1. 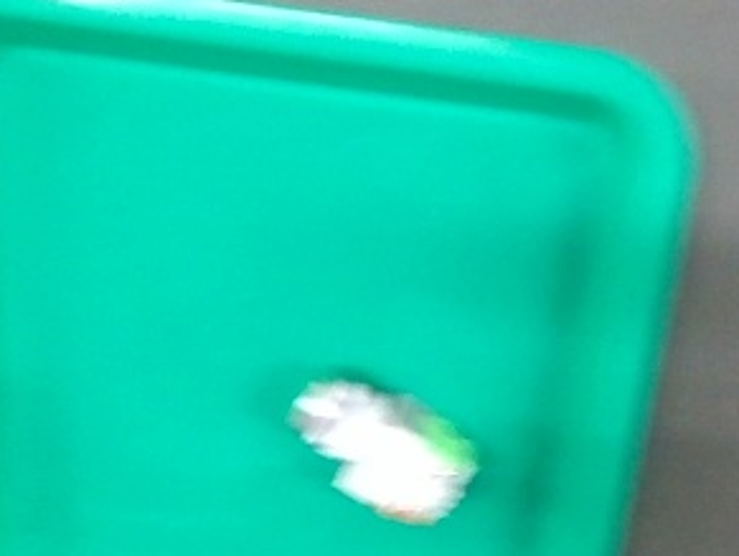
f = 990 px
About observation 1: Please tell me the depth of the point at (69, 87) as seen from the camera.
About 36.3 cm.

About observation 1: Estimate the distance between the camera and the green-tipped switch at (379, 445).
About 34.6 cm.

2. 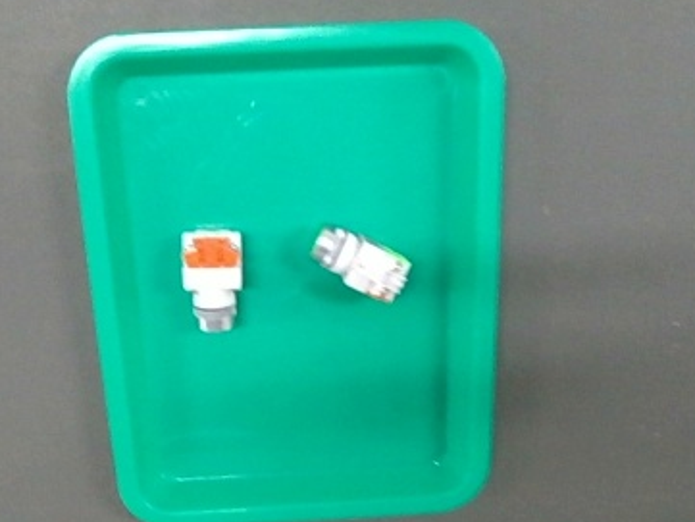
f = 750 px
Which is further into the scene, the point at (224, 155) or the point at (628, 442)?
The point at (628, 442).

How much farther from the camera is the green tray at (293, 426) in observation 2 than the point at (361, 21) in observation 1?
20.7 cm.

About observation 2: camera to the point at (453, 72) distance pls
About 49.2 cm.

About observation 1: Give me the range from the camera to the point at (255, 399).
About 38.4 cm.

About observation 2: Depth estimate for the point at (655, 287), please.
About 54.3 cm.

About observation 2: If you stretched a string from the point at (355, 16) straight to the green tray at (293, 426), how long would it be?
About 28.1 cm.

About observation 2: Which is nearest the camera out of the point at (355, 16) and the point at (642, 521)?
The point at (355, 16).

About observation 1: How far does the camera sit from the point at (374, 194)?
About 36.0 cm.

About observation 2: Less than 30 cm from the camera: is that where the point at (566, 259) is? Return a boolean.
False

